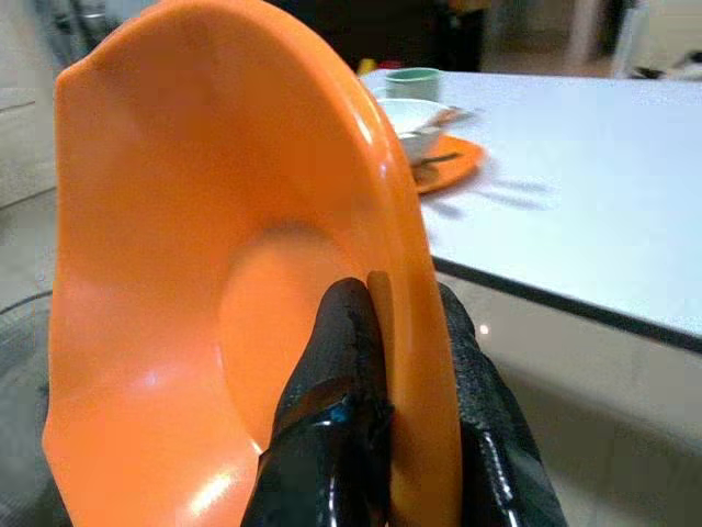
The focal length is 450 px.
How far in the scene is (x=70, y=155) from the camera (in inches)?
5.98

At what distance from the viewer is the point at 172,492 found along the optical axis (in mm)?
163

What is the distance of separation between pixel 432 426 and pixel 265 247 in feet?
0.323

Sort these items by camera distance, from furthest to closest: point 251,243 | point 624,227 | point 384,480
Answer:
point 624,227 → point 251,243 → point 384,480

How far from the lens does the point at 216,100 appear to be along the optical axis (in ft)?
0.366

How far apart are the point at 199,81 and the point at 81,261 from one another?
0.106 metres

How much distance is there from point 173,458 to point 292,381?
130 millimetres

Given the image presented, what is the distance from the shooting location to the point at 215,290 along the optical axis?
17.3 centimetres

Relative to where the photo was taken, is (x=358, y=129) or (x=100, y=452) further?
(x=100, y=452)

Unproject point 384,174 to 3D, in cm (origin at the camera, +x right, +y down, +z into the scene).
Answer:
(0.5, -1.2, 6.3)

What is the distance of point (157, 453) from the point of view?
0.171 meters

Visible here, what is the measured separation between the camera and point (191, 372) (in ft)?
0.585

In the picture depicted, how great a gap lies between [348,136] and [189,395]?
0.475 ft

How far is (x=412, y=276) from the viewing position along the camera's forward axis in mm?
62

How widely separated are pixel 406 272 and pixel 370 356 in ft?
0.048

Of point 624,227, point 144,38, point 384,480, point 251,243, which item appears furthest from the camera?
point 624,227

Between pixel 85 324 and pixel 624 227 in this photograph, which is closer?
pixel 85 324

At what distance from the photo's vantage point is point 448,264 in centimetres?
39.9

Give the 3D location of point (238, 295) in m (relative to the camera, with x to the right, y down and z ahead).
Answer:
(-0.041, 0.013, 0.164)

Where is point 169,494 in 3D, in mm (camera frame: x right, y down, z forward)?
(-66, 85, 163)

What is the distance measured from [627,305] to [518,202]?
0.567ft

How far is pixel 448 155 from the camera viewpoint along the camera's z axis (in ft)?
1.830

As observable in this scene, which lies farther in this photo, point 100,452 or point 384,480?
point 100,452
